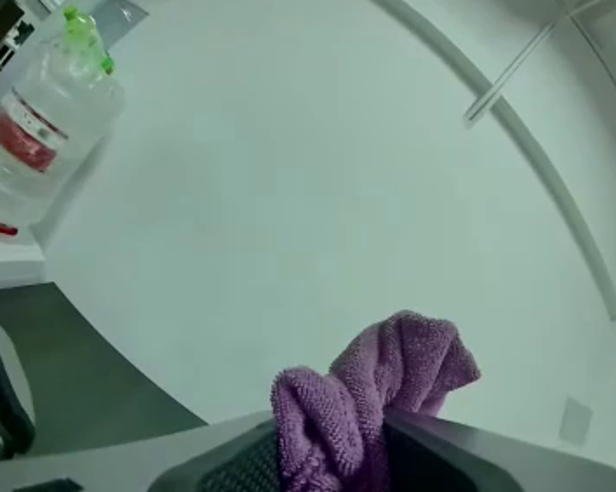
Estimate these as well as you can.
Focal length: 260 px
Which is the more distant of the purple cloth near (357, 428) and point (406, 268)?
point (406, 268)
Are the camera and point (254, 473) separated by more than 52 millimeters? Return a boolean.
true
In the actual world, point (188, 242) is how far from the purple cloth near (357, 428)? Answer in millimeters.
roughly 662 millimeters
Compute the depth of point (300, 378) in camera coordinates. Answer in millimeters.
roughly 92 millimeters
Between point (300, 378) and point (251, 277), how far is it? Answer in millimeters.
roughly 589 millimeters
please estimate depth for point (488, 393)
Answer in millimeters.
roughly 694 millimeters
what is distance of point (188, 242) to the camera
Answer in millimeters.
roughly 654 millimeters
